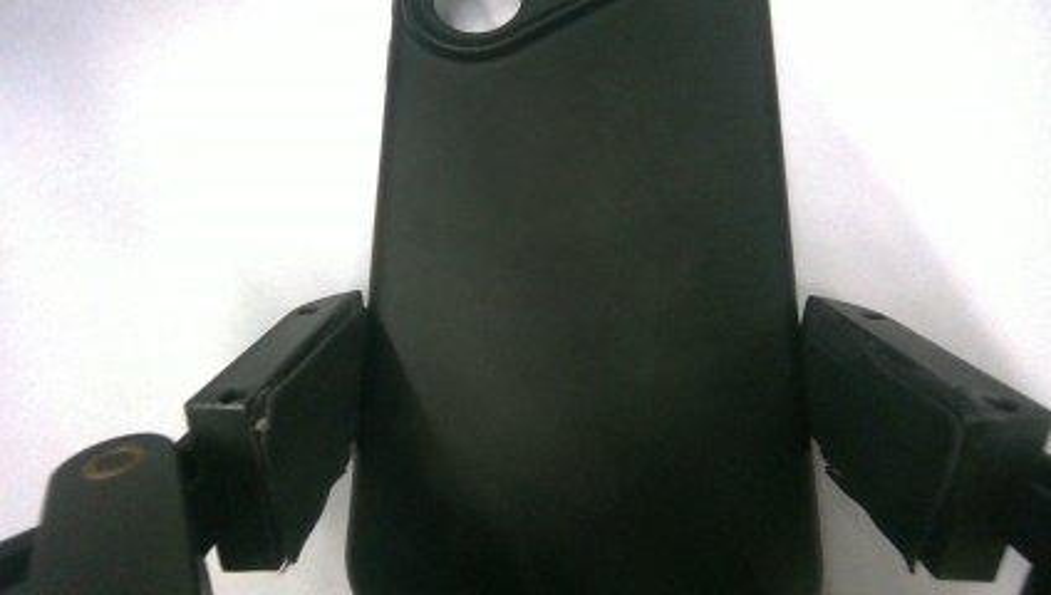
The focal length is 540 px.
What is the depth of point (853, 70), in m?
0.115
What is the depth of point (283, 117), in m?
0.113
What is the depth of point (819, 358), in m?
0.080
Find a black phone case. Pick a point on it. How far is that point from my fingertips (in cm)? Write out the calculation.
Where the fingertips would meet: at (566, 327), depth ≈ 11.2 cm
Black phone case: at (581, 464), depth ≈ 8.2 cm
Ahead = object depth − fingertip depth = 8.2 − 11.2 = -3.0 cm
Right of the fingertips ≈ 0.0 cm
Down from the fingertips ≈ 1.9 cm
Total distance = √(ahead² + right² + down²) = √((-3.0)² + 0.0² + 1.9²) = 3.6 cm
